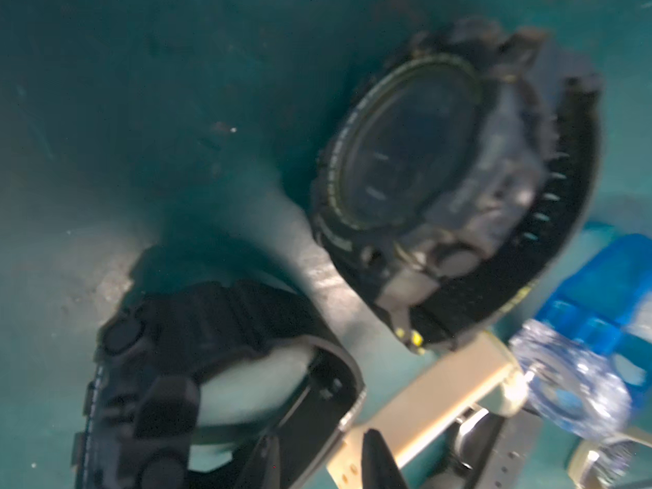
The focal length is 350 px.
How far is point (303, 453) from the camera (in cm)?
11.5
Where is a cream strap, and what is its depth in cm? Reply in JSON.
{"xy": [478, 370], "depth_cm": 10.0}
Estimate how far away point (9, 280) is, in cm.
9.1
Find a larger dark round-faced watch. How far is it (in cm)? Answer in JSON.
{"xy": [455, 182], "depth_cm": 5.7}
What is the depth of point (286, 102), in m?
0.09
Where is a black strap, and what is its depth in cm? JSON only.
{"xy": [168, 342], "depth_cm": 7.8}
